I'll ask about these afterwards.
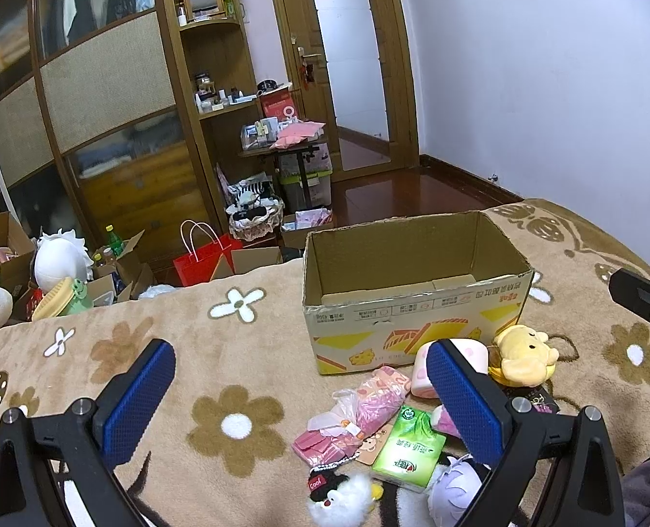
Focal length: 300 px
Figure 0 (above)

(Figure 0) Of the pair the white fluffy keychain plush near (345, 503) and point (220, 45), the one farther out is point (220, 45).
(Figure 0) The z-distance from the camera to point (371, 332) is 287 millimeters.
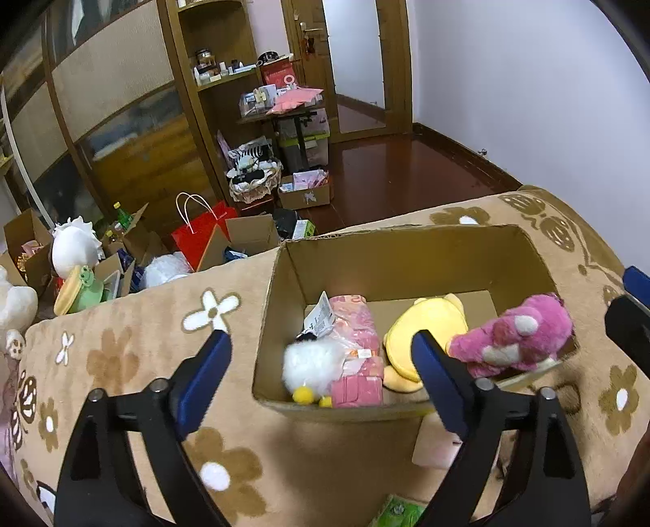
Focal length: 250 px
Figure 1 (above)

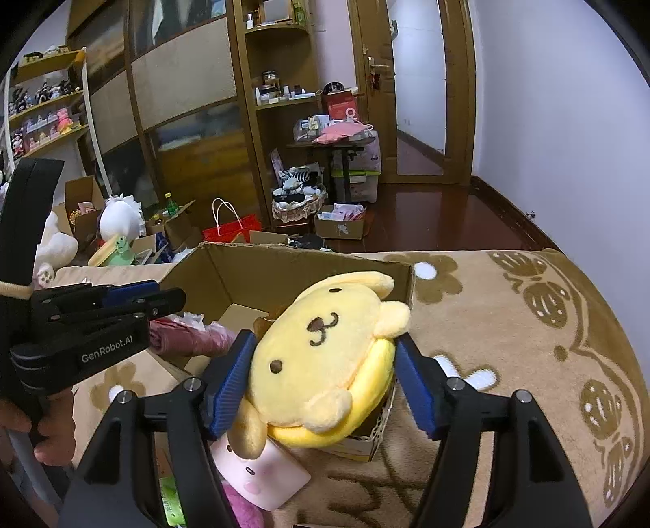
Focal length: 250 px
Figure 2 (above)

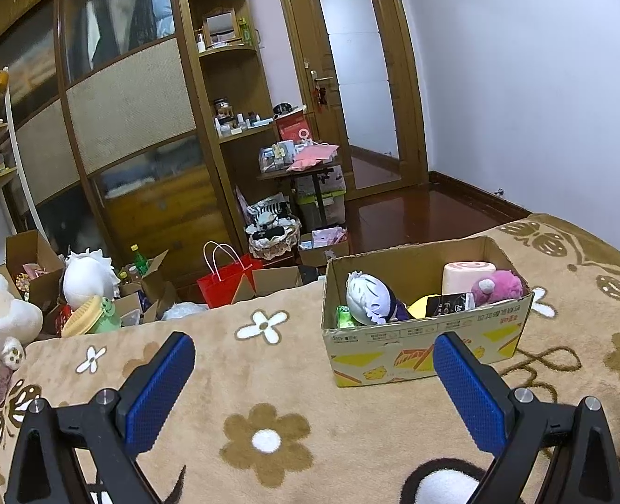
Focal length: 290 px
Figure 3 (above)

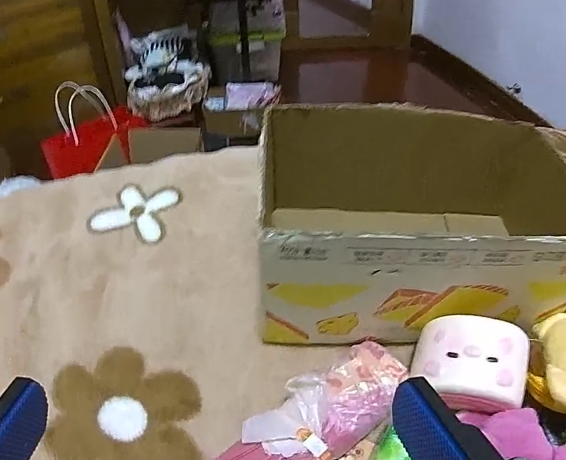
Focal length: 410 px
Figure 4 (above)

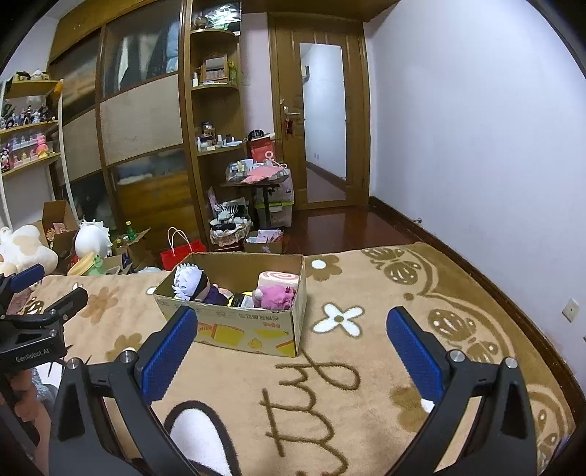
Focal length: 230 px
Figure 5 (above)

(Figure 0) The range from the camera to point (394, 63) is 1730 millimeters.
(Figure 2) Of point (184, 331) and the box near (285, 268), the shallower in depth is point (184, 331).
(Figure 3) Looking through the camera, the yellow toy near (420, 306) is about 365 millimeters away.
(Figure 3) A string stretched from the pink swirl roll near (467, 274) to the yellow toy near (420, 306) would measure 77 millimeters.
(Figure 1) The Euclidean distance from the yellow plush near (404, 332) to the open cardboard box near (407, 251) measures 75 millimeters.
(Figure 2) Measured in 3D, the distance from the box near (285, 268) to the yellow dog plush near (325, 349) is 171 millimeters.
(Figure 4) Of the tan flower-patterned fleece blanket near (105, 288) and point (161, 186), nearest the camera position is the tan flower-patterned fleece blanket near (105, 288).
